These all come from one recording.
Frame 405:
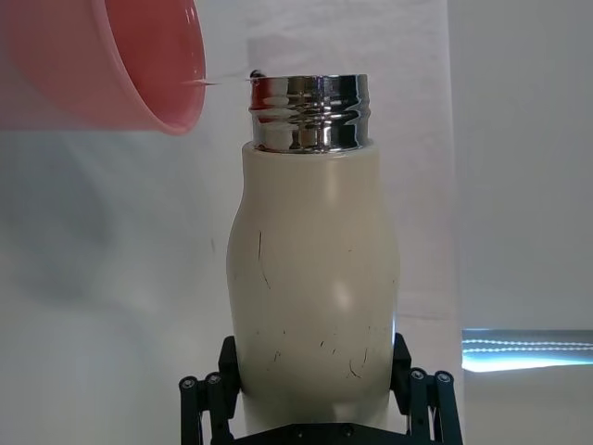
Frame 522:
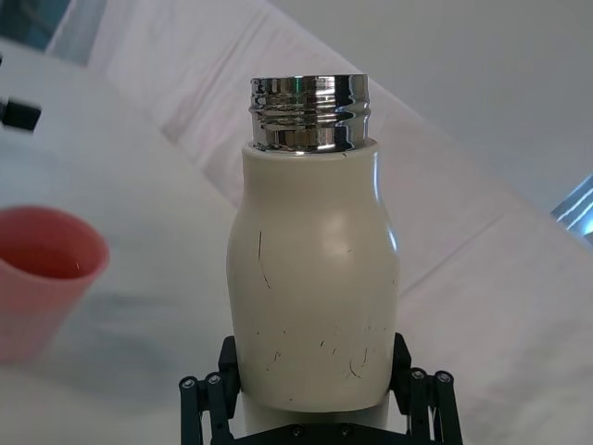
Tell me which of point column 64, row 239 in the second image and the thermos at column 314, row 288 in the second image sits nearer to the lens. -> thermos at column 314, row 288 in the second image
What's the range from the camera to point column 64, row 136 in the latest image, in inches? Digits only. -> 18.8
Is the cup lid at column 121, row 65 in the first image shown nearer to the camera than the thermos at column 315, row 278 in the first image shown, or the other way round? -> cup lid
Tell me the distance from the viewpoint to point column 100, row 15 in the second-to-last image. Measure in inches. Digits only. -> 3.5
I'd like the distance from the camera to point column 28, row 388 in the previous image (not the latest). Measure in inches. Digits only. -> 6.1
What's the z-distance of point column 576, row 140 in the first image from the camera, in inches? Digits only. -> 26.3
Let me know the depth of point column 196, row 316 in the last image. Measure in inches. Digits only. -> 14.6
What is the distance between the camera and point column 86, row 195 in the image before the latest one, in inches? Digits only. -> 7.7
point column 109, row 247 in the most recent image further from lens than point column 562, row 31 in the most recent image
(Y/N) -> N
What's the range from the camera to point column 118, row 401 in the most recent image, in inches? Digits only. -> 10.0
